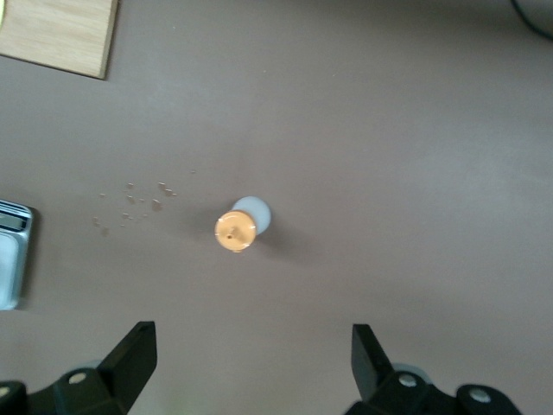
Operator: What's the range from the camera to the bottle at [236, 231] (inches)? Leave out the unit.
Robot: 17
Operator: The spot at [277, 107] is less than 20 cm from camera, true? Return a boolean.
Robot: false
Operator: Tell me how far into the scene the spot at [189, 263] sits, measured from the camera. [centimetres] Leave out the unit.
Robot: 62
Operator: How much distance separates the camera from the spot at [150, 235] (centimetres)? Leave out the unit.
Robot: 62
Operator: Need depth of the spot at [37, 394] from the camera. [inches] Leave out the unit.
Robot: 4
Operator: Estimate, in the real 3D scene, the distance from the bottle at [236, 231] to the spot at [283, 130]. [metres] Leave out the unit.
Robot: 0.23
